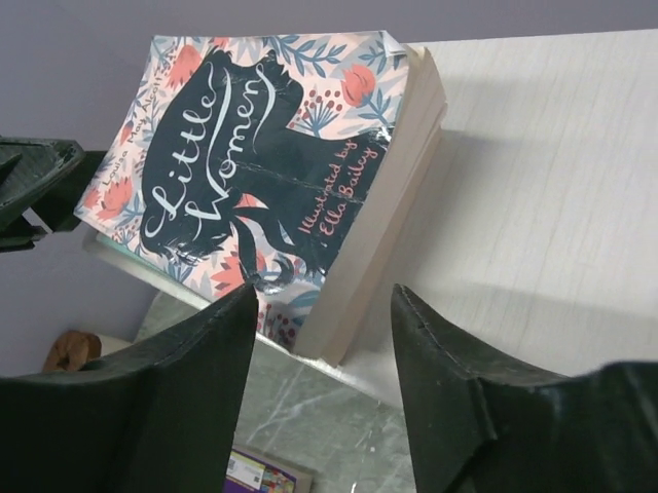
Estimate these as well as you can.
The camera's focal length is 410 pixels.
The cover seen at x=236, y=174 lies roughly 8.0 centimeters from the fingertips.
